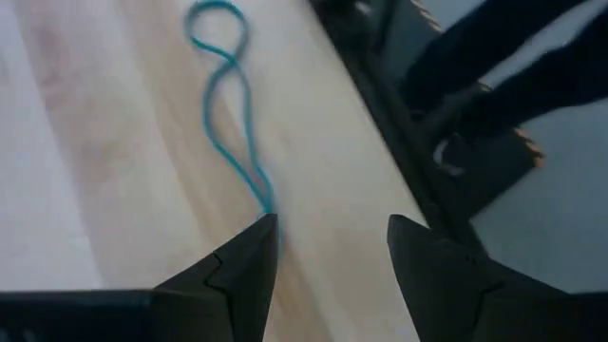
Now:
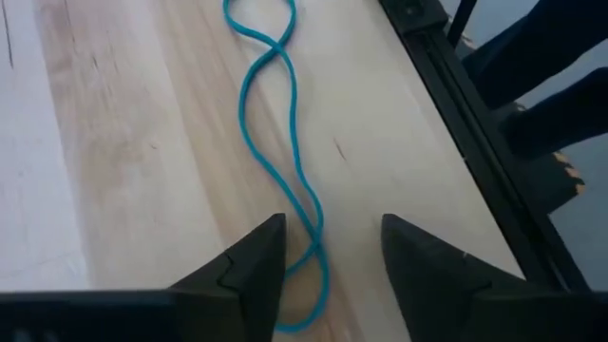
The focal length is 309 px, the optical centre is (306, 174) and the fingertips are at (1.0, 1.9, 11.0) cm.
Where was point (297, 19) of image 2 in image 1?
[249, 34]
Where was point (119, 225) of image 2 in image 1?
[111, 214]
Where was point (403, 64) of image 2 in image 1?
[338, 69]
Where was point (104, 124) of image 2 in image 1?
[92, 131]
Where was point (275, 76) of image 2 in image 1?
[232, 83]
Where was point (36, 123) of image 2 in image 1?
[34, 130]
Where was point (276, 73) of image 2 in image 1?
[233, 81]
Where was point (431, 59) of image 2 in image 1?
[362, 66]
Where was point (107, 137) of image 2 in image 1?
[95, 141]
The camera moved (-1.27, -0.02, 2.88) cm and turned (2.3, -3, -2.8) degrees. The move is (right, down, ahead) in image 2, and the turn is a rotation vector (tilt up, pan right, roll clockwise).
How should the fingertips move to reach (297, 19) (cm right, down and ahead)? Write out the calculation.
Match in image 1: (249, 34)
Lens distortion: small
Without the rotation = (249, 34) rotated by (-2.3, 3, 2.8) degrees = (273, 48)
Disparity in y = 48 - 19 = 29 px
Pixels from centre = 48 - 174 = -126 px
Depth = (focal length * move down - pixels from centre * move ahead) / disparity = (309 * (-0.02) - (-126) * 2.88) / 29 = (-6.18 - (-362.88)) / 29 = 356.7 / 29 = 12.3 cm
Right of the camera = (x - centre x) * depth / focal length = (297 - 306) * 12.3 / 309 = -0.4 cm
Down from the camera = (y - centre y) * depth / focal length = (19 - 174) * 12.3 / 309 = -6.2 cm
Offset = (right, down, depth) - fingertips = (-0.4, -6.2, 12.3) - (1.0, 1.9, 11.0) = (-1.4, -8.1, 1.3) cm
Between the fingers? no
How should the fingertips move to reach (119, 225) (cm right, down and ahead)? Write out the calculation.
Match in image 1: (111, 214)
Lens distortion: small
Without the rotation = (111, 214) rotated by (-2.3, 3, 2.8) degrees = (130, 216)
Disparity in x = 130 - 119 = 11 px
Pixels from centre = 130 - 306 = -176 px
Depth = (focal length * move right - pixels from centre * move ahead) / disparity = (309 * (-1.27) - (-176) * 2.88) / 11 = (-392.43 - (-506.88)) / 11 = 114.45 / 11 = 10.4 cm
Right of the camera = (x - centre x) * depth / focal length = (119 - 306) * 10.4 / 309 = -6.3 cm
Down from the camera = (y - centre y) * depth / focal length = (225 - 174) * 10.4 / 309 = 1.7 cm
Offset = (right, down, depth) - fingertips = (-6.3, 1.7, 10.4) - (1.0, 1.9, 11.0) = (-7.3, -0.2, -0.6) cm
Between the fingers? no
